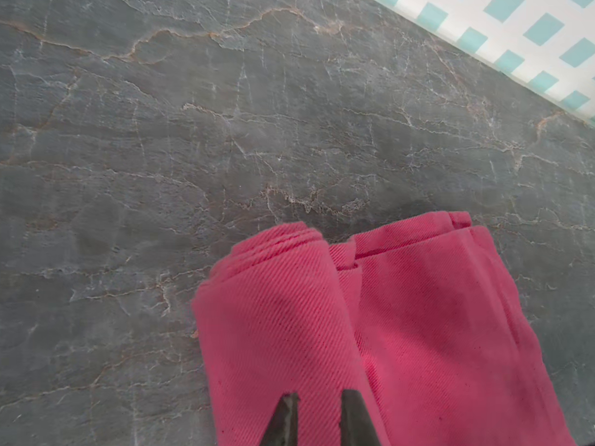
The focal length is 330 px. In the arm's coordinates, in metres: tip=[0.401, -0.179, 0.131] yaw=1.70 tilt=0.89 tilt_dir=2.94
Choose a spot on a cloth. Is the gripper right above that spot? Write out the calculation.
Cloth: pixel (426, 298)
Going straight down, the gripper lands at: (249, 385)
Gap right in the image: about 0.120 m
Gap up in the image: about 0.051 m
Image right, in the arm's axes = (cos(yaw), sin(yaw)) = (cos(1.70), sin(1.70)) = (-0.129, 0.992)
Image up, in the arm's axes = (-sin(yaw), cos(yaw)) = (-0.992, -0.129)
Move = gap right * image right + gap up * image up = 0.120 * (-0.129, 0.992) + 0.051 * (-0.992, -0.129) = (-0.066, 0.112) m
New position = tip + move = (0.401, -0.179) + (-0.066, 0.112) = (0.335, -0.067) m
Distance to move = sqrt((-0.066)^2 + 0.112^2) = 0.130 m
Lined up (within 0.02 m)? 0.130 >= 0.02, so no
